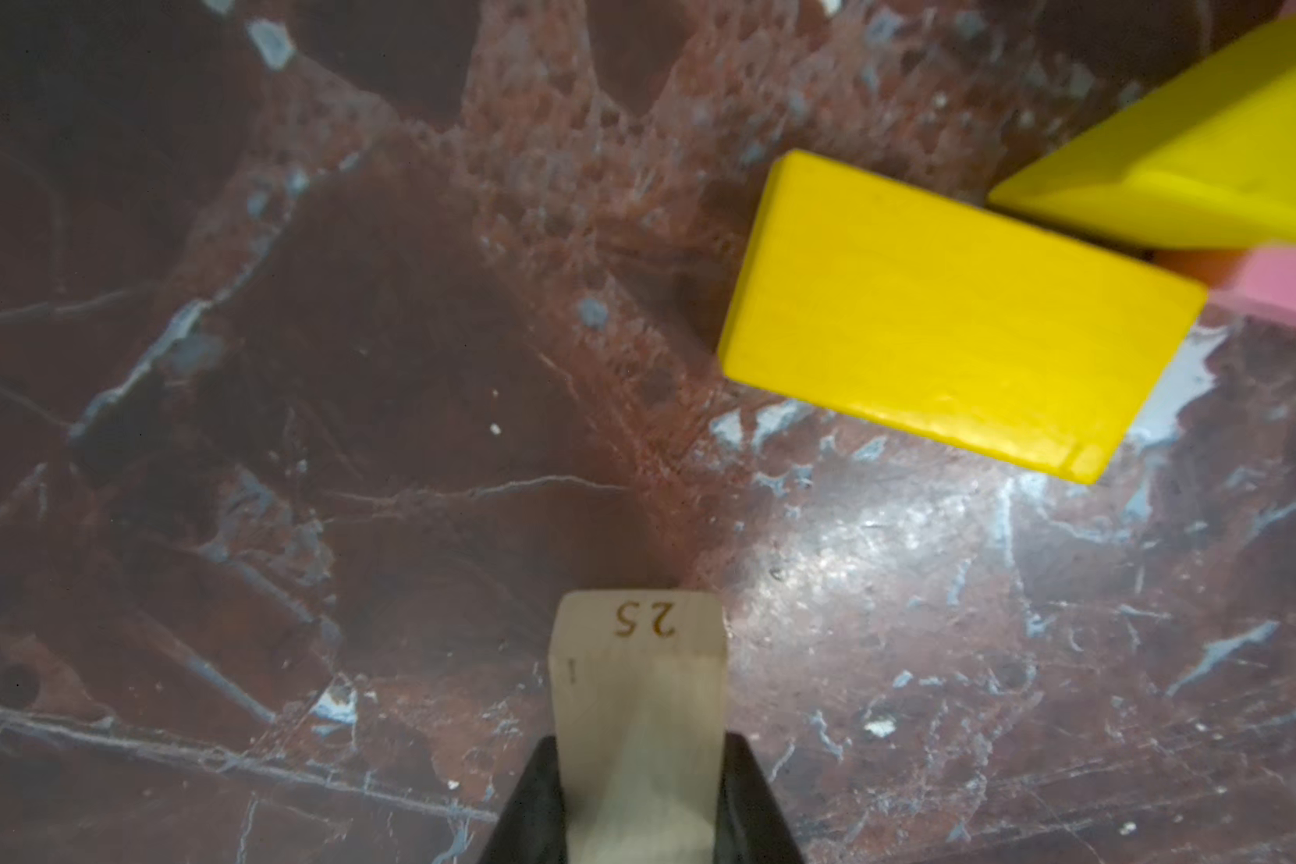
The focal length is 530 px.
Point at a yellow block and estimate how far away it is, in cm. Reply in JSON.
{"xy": [920, 314], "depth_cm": 7.4}
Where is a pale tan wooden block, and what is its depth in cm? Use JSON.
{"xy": [639, 645], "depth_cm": 7.3}
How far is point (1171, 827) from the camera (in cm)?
12.1
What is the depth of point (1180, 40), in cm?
7.2
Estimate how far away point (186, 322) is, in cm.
9.3
